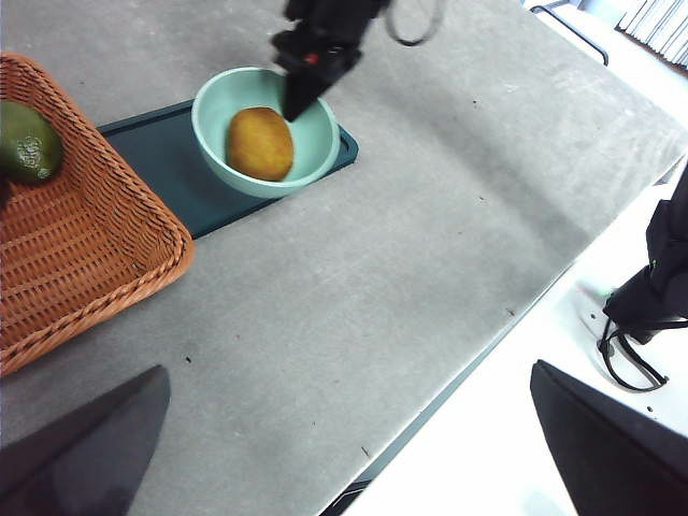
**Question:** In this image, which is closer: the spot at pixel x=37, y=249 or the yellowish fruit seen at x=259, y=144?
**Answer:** The spot at pixel x=37, y=249.

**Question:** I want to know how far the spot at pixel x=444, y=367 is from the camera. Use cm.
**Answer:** Approx. 45.3 cm.

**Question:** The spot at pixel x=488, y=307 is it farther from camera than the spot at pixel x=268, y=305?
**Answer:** Yes.

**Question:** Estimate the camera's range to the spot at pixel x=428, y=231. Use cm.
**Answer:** Approx. 55.0 cm.

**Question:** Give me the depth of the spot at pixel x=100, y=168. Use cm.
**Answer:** Approx. 41.4 cm.

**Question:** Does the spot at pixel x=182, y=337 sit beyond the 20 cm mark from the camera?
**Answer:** Yes.

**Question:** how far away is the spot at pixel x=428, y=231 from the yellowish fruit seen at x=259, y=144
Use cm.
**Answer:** Approx. 20.7 cm.

